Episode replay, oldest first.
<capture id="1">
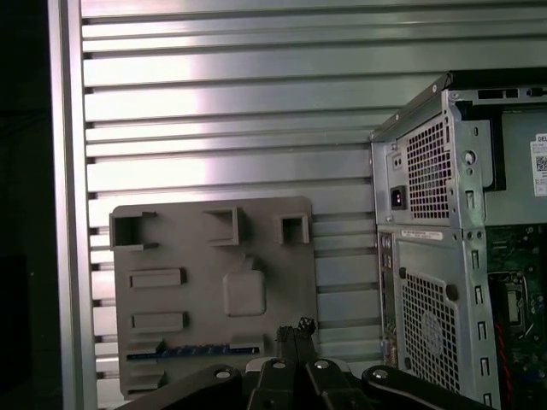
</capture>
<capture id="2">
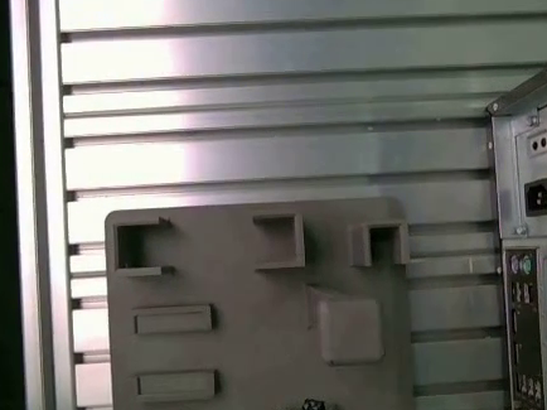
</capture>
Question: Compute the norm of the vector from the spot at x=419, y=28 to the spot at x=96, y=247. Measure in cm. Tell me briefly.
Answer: About 29.5 cm apart.

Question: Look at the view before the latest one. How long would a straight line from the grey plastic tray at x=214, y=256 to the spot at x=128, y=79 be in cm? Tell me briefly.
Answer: 22.2 cm or so.

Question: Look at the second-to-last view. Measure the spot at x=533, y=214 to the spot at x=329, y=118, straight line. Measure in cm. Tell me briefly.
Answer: Just about 22.1 cm.

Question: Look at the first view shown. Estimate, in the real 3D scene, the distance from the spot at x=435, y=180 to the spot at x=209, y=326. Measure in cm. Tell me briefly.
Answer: I get 26.8 cm.

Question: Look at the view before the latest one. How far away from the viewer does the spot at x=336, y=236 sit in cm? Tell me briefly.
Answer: That's 38.1 cm.

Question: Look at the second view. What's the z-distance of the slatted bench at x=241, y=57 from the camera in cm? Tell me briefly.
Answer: About 38.3 cm.

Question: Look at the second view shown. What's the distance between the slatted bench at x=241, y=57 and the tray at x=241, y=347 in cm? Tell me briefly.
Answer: Just about 21.5 cm.

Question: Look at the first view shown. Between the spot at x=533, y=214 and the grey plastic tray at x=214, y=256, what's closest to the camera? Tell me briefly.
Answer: The spot at x=533, y=214 is closer to the camera.

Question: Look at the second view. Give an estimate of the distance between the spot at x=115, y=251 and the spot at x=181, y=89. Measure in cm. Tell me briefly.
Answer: Around 13.4 cm, point to point.

